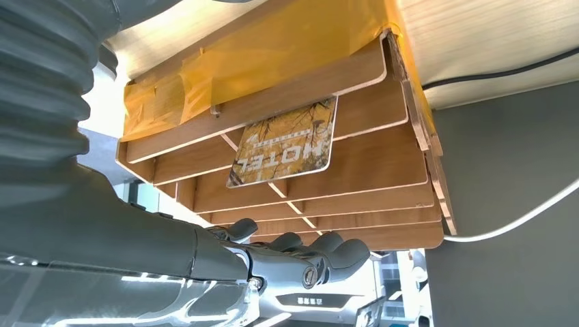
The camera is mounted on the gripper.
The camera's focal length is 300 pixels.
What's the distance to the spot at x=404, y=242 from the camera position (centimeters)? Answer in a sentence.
Along the camera's viewing axis, the spot at x=404, y=242 is 23.7 cm out.

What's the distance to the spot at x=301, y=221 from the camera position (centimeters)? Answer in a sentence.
Along the camera's viewing axis, the spot at x=301, y=221 is 25.8 cm out.

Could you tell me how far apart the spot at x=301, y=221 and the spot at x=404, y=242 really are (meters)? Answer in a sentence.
In the real scene, the spot at x=301, y=221 and the spot at x=404, y=242 are separated by 0.086 m, point to point.

